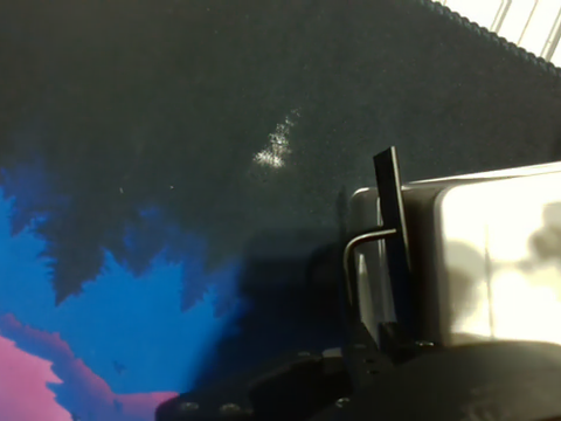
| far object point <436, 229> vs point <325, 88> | point <325, 88> |
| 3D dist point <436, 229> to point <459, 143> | 216 mm |
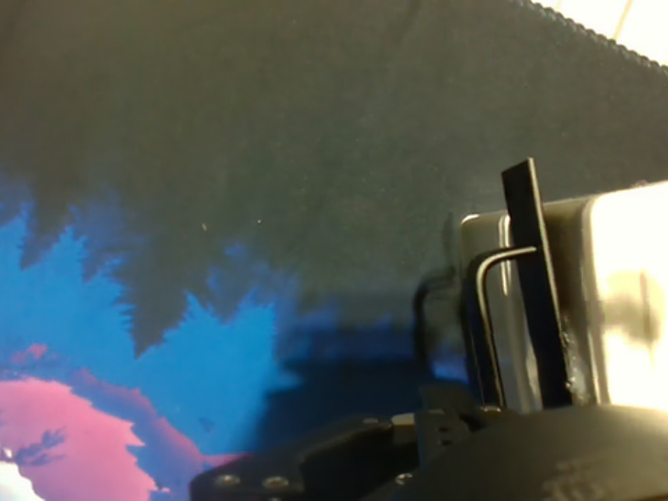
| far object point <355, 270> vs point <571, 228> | point <355, 270> |
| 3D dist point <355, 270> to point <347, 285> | 11 mm |
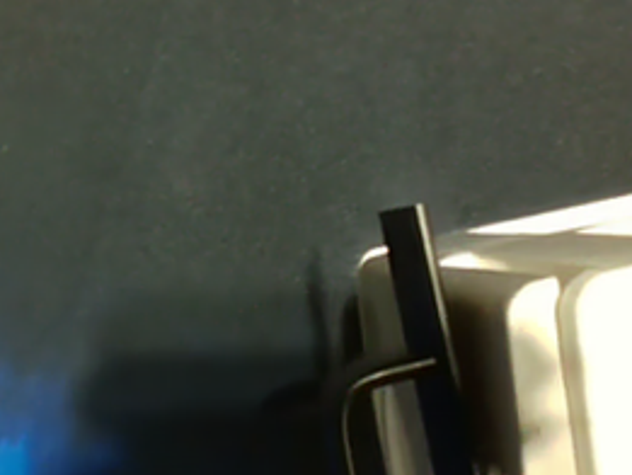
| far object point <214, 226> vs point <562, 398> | point <214, 226> |
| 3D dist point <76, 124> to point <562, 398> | 228 mm |
